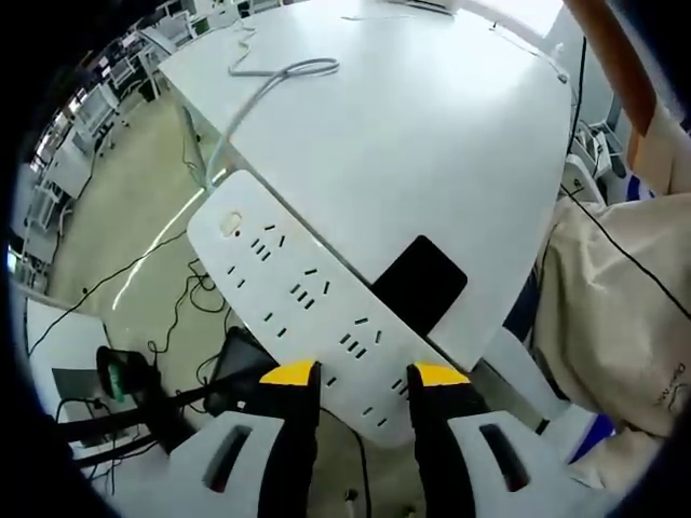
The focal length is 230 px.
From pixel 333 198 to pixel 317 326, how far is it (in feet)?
0.302

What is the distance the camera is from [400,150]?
0.181 meters

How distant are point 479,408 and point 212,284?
1.066m

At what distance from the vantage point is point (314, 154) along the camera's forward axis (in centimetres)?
17.4

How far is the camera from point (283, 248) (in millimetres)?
137

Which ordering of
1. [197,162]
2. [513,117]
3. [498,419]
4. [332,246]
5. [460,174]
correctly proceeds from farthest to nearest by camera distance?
[197,162] → [513,117] → [460,174] → [332,246] → [498,419]

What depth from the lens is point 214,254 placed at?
5.36 inches

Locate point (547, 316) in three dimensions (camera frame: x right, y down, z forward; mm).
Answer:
(307, 95, 269)

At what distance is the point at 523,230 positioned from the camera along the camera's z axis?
0.555 feet

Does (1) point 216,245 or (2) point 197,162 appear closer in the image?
(1) point 216,245

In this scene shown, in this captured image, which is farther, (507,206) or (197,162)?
(197,162)

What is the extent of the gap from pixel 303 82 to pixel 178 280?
1087 millimetres

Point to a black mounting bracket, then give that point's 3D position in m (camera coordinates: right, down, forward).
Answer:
[420, 284], at (0.040, 0.017, 0.149)

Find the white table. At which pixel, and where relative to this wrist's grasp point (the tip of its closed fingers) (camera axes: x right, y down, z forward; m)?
(410, 141), offset (0.048, -0.158, 0.061)

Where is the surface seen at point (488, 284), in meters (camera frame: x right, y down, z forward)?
(0.097, 0.019, 0.152)

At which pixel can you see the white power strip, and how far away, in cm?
[300,298], 13.1 cm

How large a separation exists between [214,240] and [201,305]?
0.949m

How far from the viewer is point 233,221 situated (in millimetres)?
141

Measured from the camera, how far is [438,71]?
0.243 metres

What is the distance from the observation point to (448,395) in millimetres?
67
